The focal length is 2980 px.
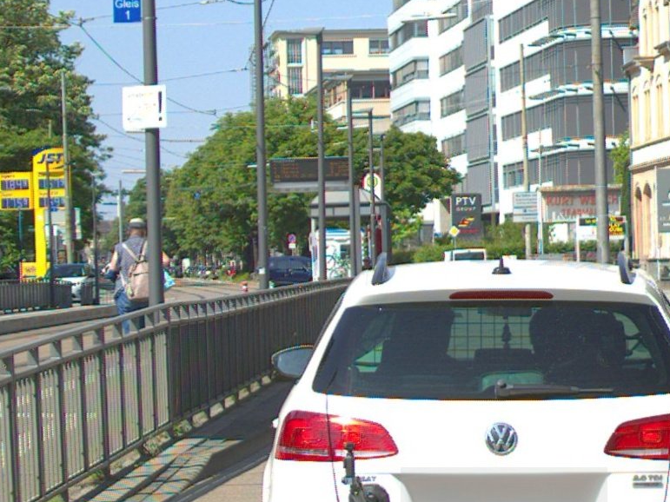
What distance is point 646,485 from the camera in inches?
381

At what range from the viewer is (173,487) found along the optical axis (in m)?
18.0

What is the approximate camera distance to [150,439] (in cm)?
1894

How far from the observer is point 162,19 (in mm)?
21888

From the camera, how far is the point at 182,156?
2174 cm

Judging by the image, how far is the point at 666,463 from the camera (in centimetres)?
977
